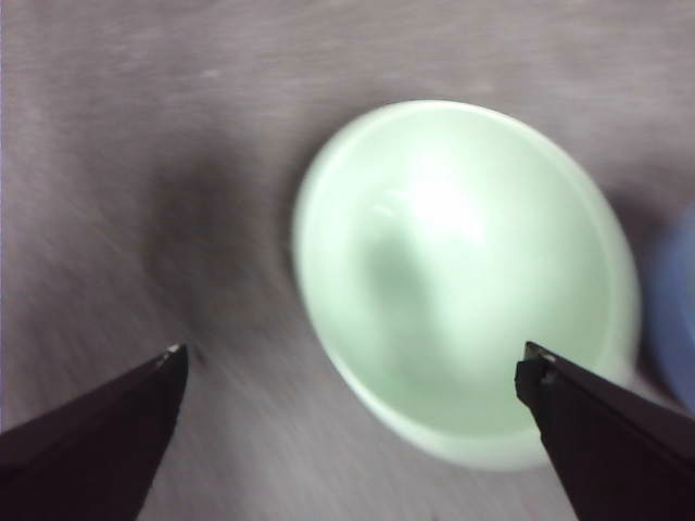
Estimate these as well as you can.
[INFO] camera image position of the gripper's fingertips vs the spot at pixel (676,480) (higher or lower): higher
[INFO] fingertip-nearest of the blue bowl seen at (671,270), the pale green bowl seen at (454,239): the pale green bowl
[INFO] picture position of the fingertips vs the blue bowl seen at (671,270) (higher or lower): lower
